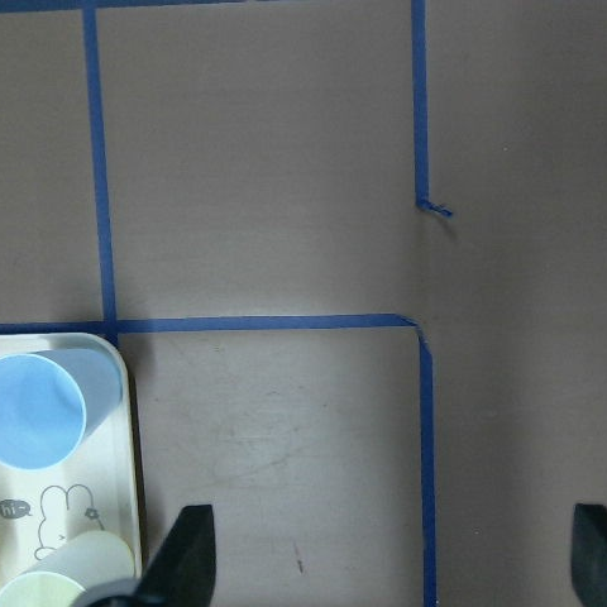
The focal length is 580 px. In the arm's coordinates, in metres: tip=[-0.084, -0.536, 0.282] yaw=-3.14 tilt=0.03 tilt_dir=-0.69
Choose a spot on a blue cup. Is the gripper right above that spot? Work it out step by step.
Blue cup: pixel (37, 404)
Where the gripper would land: (380, 349)
Gap right in the image ~ -0.254 m
Gap up in the image ~ -0.036 m
Image right, in the arm's axes = (cos(yaw), sin(yaw)) = (cos(-3.14), sin(-3.14)) = (-1.000, -0.002)
Image up, in the arm's axes = (-sin(yaw), cos(yaw)) = (0.002, -1.000)
Move = gap right * image right + gap up * image up = -0.254 * (-1.000, -0.002) + (-0.036) * (0.002, -1.000) = (0.254, 0.037) m
Goal = tip + move = (-0.084, -0.536) + (0.254, 0.037) = (0.170, -0.499) m
Distance to move = sqrt(0.254**2 + 0.037**2) = 0.257 m
Lined up (within 0.02 m)? 0.257 >= 0.02, so no
